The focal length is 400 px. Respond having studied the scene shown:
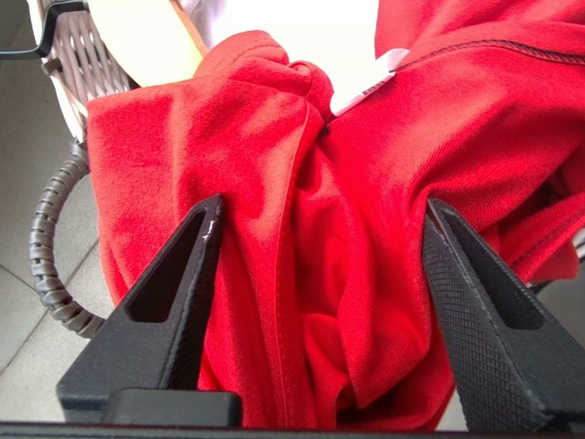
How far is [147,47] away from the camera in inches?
8.20

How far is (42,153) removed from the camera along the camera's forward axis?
58.5 cm

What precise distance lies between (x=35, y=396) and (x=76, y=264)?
0.348 meters

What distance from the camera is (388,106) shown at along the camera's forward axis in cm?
13.2

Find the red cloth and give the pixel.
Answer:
[323,275]

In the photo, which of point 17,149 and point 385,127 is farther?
point 17,149

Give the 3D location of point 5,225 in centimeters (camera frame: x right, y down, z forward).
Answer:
(-47.2, 1.0, 63.6)

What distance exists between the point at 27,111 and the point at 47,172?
0.299 feet

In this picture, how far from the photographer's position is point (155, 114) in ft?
0.441

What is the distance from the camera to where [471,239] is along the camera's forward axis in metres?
0.097

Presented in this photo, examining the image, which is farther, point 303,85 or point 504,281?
point 303,85

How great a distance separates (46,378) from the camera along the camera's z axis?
76.1cm

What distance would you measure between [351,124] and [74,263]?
2.150 ft

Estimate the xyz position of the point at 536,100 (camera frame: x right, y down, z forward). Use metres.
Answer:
(0.064, -0.031, 0.105)

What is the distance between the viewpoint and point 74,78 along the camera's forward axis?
8.62 inches

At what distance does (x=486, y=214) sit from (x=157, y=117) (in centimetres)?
10.9

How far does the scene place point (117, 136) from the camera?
5.31 inches

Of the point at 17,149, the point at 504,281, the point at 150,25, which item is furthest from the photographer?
the point at 17,149
